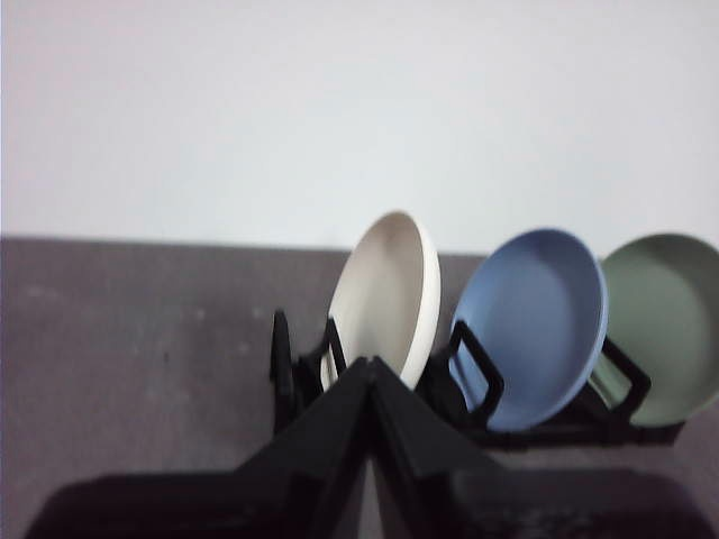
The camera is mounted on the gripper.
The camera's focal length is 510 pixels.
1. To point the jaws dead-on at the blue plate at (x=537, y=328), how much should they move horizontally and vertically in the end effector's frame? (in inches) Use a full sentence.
Aligning the claw with the blue plate at (x=537, y=328) in the tool frame takes 6.3 in to the right and 6.0 in down.
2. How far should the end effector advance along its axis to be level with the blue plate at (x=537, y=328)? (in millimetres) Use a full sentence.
The approach depth from the fingertips to the blue plate at (x=537, y=328) is about 333 mm.
